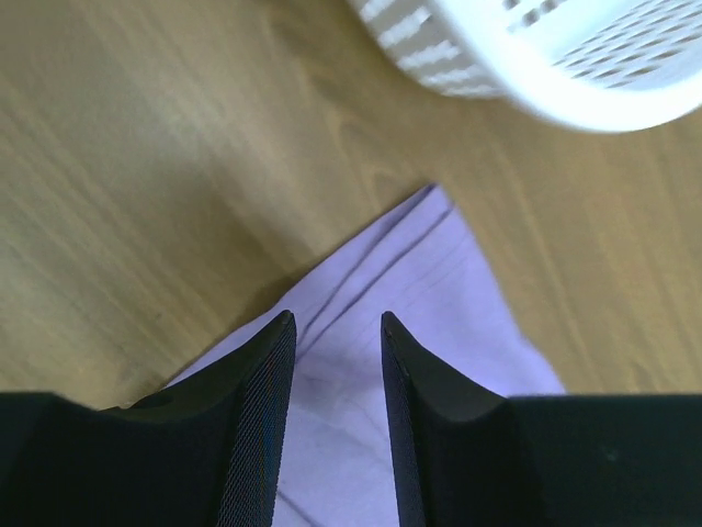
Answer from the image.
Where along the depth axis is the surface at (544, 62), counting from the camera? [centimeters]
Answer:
10.4 centimeters
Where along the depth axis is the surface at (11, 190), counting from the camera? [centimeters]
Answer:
14.4 centimeters
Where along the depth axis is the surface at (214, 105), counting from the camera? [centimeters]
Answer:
16.1 centimeters
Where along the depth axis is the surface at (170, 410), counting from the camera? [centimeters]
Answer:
6.8 centimeters
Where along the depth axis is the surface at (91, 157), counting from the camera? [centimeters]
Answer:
15.0 centimeters
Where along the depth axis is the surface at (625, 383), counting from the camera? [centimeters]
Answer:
26.5 centimeters
